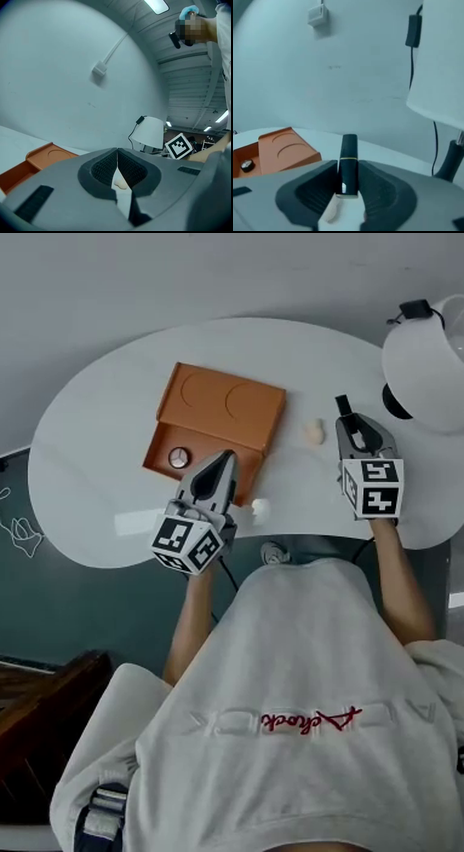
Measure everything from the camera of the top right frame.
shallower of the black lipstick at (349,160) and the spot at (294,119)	black lipstick at (349,160)
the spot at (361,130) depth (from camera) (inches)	17.7
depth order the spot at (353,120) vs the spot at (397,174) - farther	spot at (353,120)
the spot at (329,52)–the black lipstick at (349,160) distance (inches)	17.6
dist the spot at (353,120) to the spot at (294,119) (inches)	15.0
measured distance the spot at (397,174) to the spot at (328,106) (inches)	17.1
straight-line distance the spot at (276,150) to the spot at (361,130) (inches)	13.2
